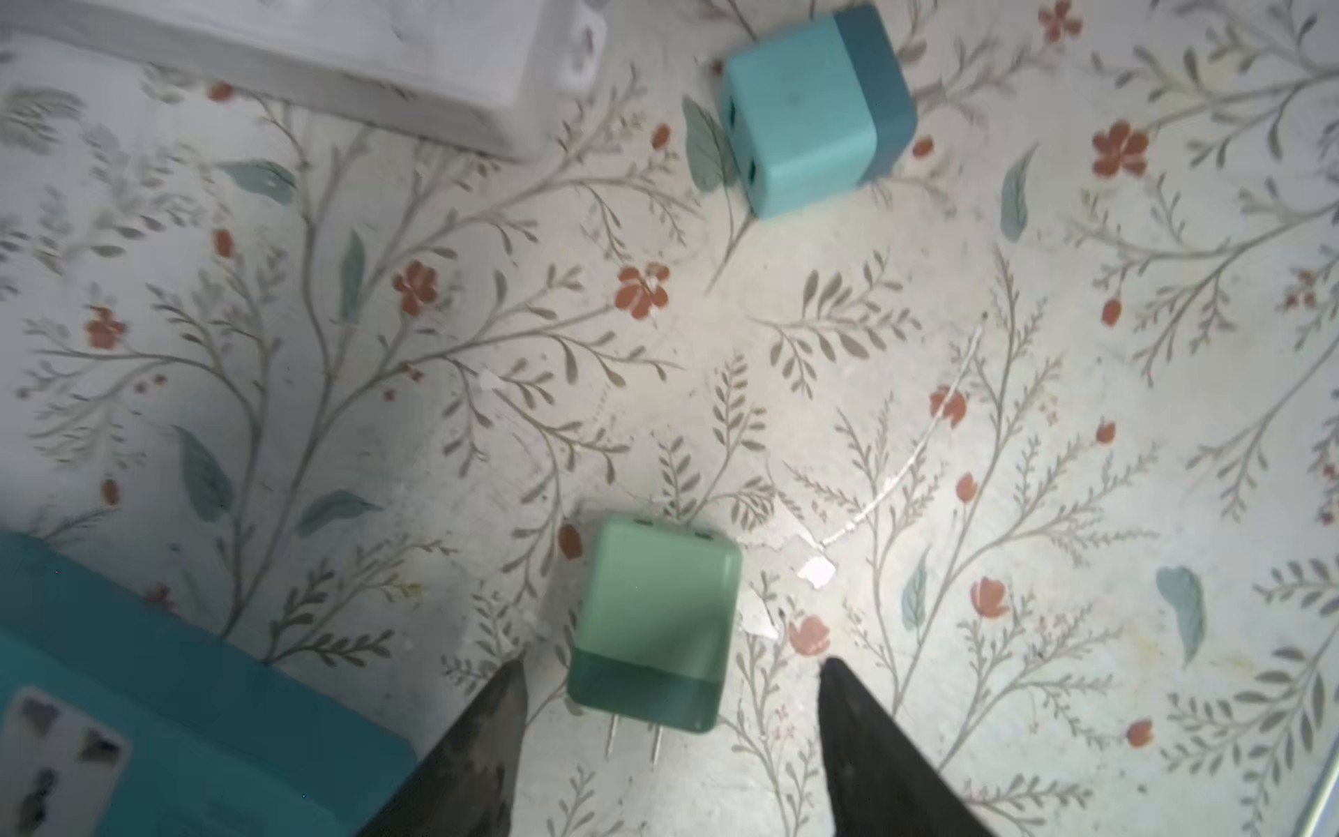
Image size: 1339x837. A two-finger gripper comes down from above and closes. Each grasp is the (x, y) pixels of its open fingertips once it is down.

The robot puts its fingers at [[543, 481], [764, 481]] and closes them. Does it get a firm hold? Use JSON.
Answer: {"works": false, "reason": "slips"}

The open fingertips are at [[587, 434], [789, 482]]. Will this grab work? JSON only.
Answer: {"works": false, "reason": "misses"}

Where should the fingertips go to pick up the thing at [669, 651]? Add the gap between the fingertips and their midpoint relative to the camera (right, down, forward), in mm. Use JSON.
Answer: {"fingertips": [[557, 578], [763, 626]], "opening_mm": 64, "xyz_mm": [-3, 52, 142]}

